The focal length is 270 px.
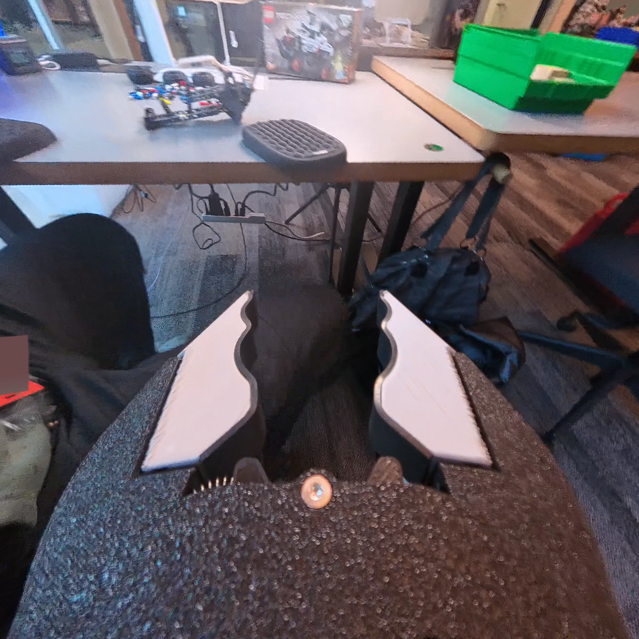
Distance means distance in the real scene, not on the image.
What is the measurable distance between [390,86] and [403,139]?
1.524 feet

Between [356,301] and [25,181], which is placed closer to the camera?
[25,181]

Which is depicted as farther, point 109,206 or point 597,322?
point 109,206

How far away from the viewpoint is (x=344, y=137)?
493 millimetres

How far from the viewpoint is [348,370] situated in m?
0.963

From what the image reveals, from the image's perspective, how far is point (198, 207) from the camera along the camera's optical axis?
1.545 metres

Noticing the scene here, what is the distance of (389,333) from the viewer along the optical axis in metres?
0.102

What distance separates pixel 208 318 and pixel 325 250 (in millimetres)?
683

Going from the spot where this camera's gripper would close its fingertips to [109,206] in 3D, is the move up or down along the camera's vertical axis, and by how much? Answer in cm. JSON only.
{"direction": "up", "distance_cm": 59.5}

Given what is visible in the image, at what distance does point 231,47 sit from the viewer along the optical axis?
84.2 cm

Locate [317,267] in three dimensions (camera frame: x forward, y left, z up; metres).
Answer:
(1.315, 0.009, 0.254)

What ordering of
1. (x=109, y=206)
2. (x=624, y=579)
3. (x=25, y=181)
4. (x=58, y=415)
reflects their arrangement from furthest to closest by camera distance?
(x=109, y=206)
(x=624, y=579)
(x=25, y=181)
(x=58, y=415)

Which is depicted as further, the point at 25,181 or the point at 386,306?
the point at 25,181

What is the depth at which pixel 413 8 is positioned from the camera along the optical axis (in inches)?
66.17

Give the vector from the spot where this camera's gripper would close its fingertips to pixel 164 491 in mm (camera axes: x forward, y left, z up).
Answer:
(-97, 32, -50)

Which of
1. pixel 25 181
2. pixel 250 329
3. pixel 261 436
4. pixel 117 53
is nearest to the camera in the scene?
pixel 261 436

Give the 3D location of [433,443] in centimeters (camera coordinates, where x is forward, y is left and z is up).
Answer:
(6.4, -2.7, -3.0)

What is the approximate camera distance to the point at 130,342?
1.133 ft

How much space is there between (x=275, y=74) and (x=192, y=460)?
1.089 m

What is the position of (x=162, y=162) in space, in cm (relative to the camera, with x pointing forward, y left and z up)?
(38.7, 22.6, 22.6)

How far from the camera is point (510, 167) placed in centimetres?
53.7

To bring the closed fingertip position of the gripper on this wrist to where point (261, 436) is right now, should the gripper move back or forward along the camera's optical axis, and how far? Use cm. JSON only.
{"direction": "back", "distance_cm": 7.4}

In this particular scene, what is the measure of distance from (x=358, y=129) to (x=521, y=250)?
4.773ft

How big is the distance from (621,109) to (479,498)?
102.2 cm

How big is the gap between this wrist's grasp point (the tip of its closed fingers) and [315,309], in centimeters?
26.2

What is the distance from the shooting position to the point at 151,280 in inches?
46.81

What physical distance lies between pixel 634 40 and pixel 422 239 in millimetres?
2331
